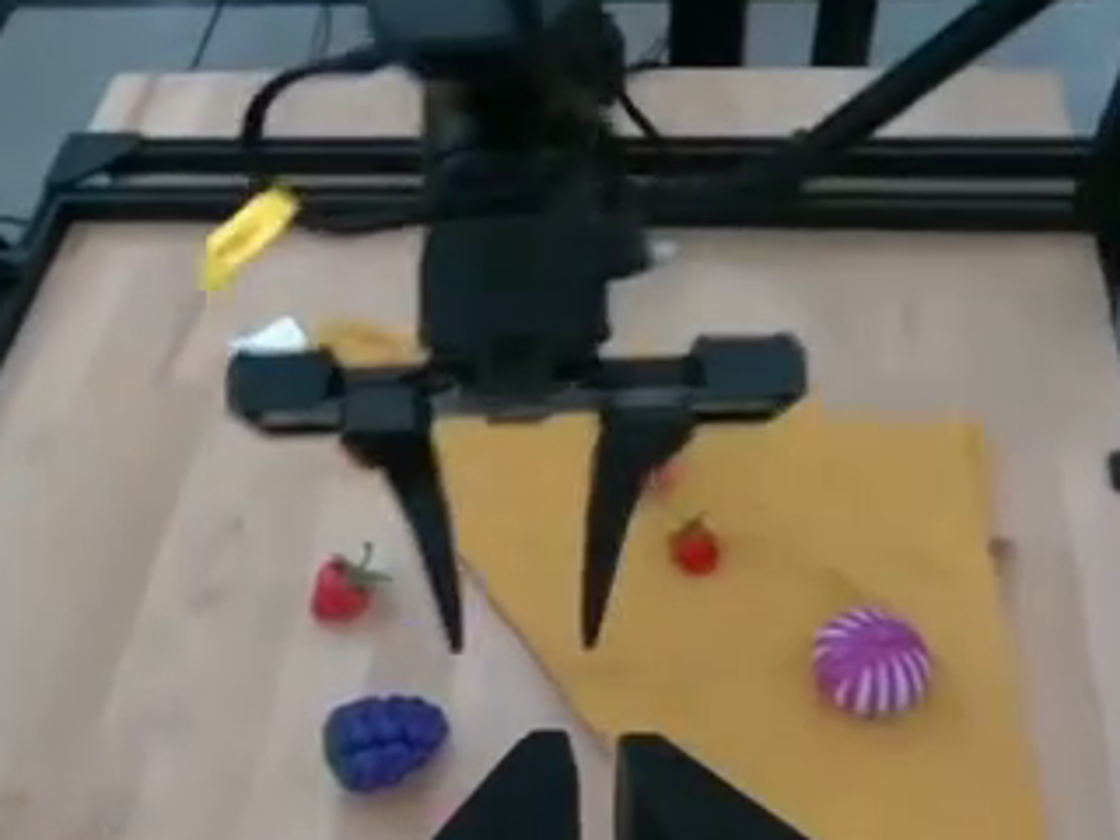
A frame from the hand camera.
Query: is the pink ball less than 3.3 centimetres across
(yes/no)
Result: no
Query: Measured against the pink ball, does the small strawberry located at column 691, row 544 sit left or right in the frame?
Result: left
